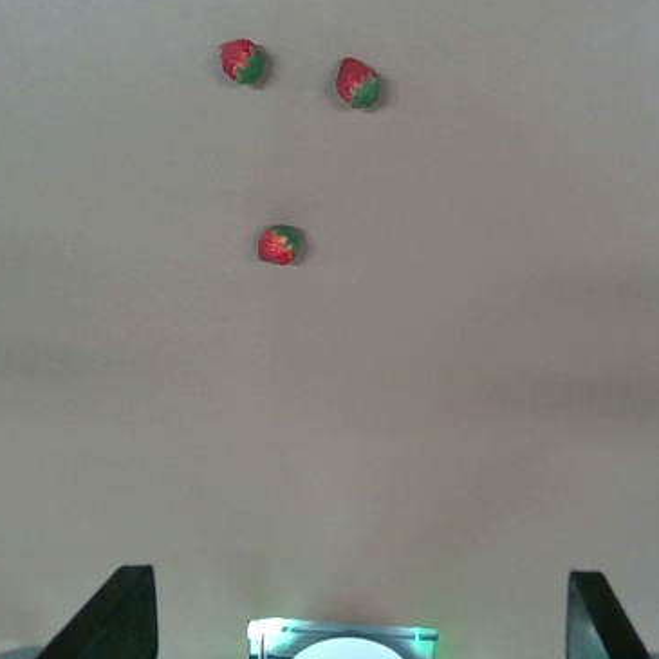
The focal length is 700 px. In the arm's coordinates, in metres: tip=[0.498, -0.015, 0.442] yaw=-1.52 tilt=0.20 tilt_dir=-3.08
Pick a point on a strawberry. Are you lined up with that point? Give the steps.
Strawberry: pixel (360, 83)
Going straight down, the gripper lands at: (395, 234)
Gap right in the picture ≈ -0.024 m
Gap up in the picture ≈ 0.120 m
Picture right, in the arm's axes = (cos(yaw), sin(yaw)) = (cos(-1.52), sin(-1.52)) = (0.051, -0.999)
Picture up, in the arm's axes = (-sin(yaw), cos(yaw)) = (0.999, 0.051)
Move = gap right * picture right + gap up * picture up = -0.024 * (0.051, -0.999) + 0.120 * (0.999, 0.051) = (0.119, 0.030) m
New position = tip + move = (0.498, -0.015) + (0.119, 0.030) = (0.617, 0.015) m
Length of the move = sqrt(0.119^2 + 0.030^2) = 0.123 m
Lined up (within 0.02 m)? 0.123 >= 0.02, so no
